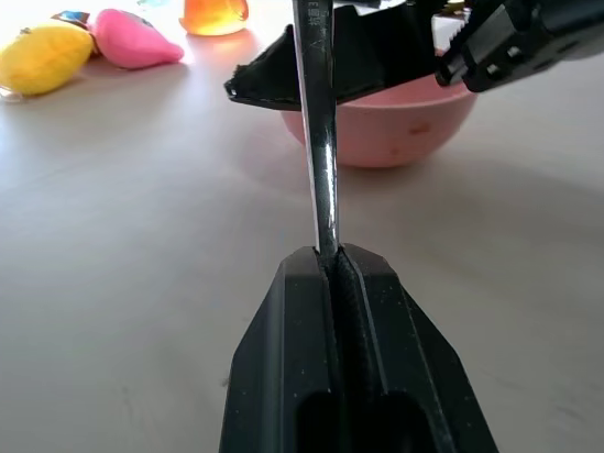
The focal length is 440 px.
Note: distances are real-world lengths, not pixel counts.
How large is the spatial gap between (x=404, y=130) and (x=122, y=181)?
18.8 centimetres

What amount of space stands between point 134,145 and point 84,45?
180 millimetres

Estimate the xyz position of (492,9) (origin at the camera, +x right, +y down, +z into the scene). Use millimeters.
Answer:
(49, -57, 114)

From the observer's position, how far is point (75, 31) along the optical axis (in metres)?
0.42

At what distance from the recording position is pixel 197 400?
165 mm

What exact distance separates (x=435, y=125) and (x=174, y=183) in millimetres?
168

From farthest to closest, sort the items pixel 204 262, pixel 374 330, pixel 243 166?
pixel 243 166, pixel 204 262, pixel 374 330

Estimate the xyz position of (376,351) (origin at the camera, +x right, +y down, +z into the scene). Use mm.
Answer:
(11, 18, 63)

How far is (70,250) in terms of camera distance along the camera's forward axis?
24.0 cm

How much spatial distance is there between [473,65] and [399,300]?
9.3 cm

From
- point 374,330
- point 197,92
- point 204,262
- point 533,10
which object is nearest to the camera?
point 374,330

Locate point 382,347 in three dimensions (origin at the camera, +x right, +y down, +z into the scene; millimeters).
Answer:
(11, 17, 63)

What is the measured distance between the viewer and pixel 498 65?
12.7 cm

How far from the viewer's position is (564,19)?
4.13 inches

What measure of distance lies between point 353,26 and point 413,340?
0.12 metres

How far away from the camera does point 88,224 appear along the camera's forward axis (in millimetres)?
258

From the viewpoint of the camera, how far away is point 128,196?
28.0cm

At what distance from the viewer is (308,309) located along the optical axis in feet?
0.23

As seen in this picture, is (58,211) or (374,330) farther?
(58,211)

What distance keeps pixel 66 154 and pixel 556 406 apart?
0.34m

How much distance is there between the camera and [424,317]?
7.0 cm

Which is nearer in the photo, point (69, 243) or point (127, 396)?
point (127, 396)
